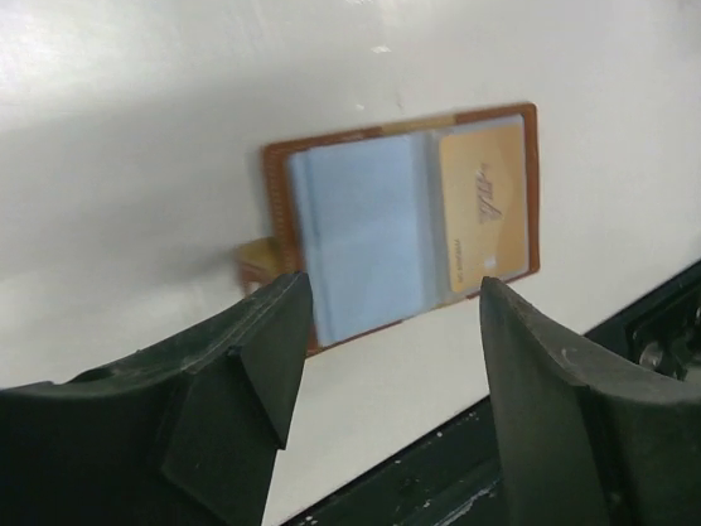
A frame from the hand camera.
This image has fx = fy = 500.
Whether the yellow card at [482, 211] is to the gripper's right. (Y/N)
Y.
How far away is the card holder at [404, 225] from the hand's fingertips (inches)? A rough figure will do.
4in.
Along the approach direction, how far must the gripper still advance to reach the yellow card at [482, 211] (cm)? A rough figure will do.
10cm.
